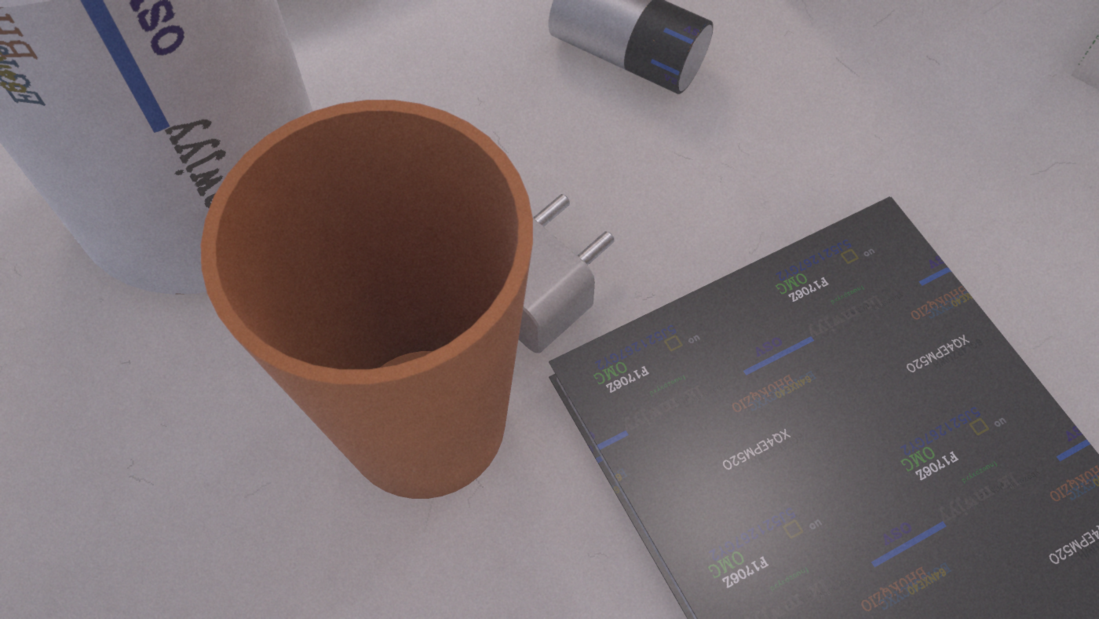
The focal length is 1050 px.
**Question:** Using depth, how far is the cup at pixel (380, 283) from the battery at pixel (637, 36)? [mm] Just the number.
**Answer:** 128

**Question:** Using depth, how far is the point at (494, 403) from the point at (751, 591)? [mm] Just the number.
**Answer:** 85

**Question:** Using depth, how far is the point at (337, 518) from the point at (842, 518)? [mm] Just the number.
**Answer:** 138

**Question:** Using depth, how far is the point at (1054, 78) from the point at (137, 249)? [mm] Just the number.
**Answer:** 304

